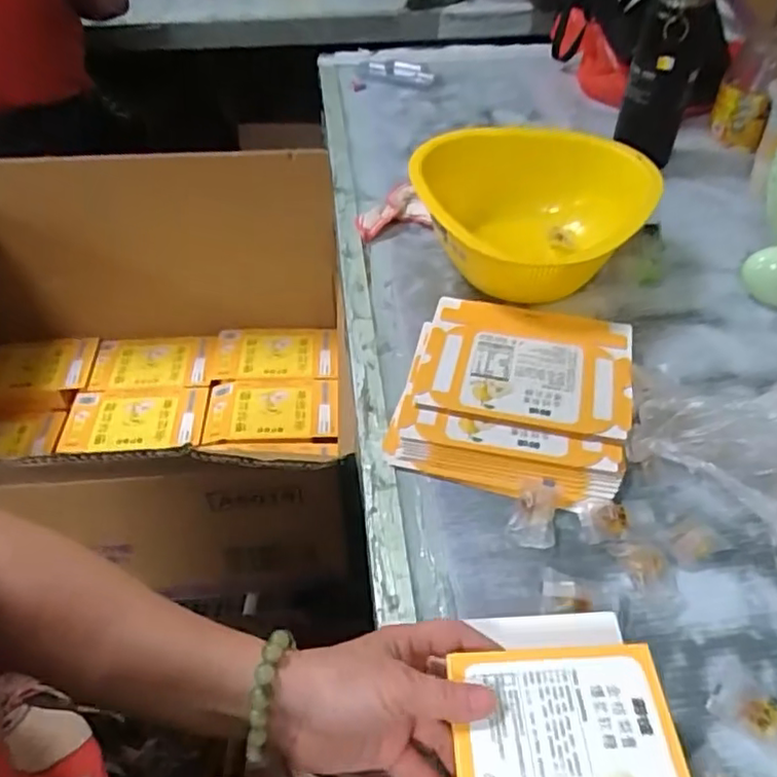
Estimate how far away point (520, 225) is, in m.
0.592
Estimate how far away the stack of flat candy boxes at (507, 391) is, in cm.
52.9
